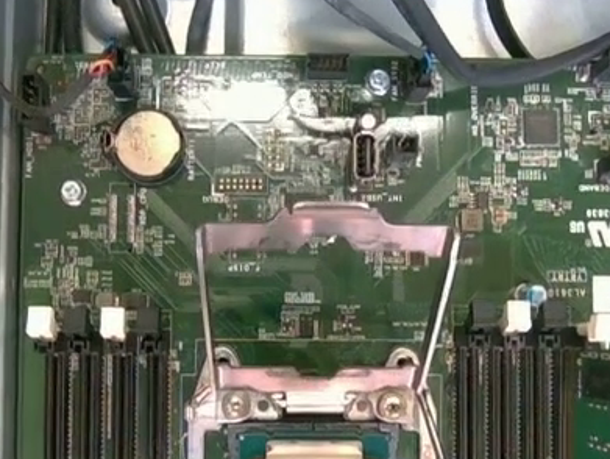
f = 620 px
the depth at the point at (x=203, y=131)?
196 mm

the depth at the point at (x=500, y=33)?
212 mm

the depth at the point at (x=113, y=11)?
214 mm

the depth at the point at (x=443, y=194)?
197 mm

